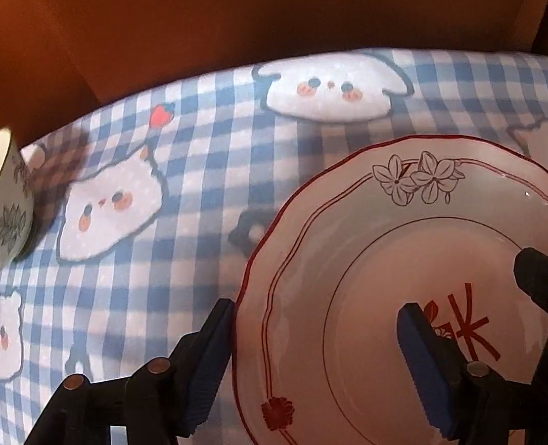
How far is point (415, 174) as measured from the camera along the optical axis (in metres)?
0.130

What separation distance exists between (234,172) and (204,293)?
0.073 meters

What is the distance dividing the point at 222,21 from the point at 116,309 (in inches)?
7.99

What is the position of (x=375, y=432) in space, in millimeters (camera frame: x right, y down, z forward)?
(35, 77, 91)

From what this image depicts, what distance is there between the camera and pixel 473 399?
0.178 feet

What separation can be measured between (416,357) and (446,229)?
0.069 metres

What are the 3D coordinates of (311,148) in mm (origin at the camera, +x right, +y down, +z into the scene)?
(22, -44, 181)

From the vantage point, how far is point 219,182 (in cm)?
18.4

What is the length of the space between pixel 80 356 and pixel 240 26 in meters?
0.246

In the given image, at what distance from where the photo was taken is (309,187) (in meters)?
0.128

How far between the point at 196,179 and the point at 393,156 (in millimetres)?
117

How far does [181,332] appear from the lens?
0.149m

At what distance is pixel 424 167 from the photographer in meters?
0.129

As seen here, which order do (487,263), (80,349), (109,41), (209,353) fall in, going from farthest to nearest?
1. (109,41)
2. (80,349)
3. (487,263)
4. (209,353)

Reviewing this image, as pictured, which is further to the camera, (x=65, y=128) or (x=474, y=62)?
(x=65, y=128)

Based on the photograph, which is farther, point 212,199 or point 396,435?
point 212,199

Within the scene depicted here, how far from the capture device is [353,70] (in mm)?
199

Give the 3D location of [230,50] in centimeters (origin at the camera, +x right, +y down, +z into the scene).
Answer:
(-3.8, -13.3, 21.5)

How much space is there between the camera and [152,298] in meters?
0.160

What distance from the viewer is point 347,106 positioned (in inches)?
7.55

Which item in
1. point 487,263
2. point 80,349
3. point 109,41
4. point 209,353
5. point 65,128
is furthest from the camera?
point 65,128

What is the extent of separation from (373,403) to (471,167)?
113 mm

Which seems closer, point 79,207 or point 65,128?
point 79,207
